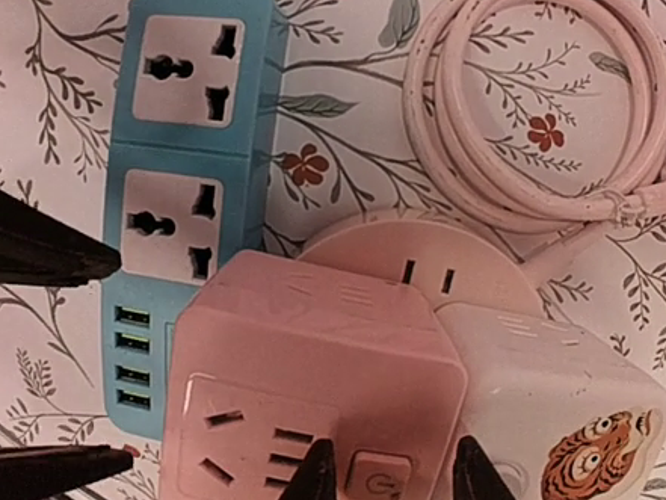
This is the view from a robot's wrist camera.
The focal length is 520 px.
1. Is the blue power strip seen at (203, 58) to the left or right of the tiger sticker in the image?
Left.
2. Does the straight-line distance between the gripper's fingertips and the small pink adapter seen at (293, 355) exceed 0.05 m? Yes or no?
No.
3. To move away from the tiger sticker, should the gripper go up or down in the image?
Up.
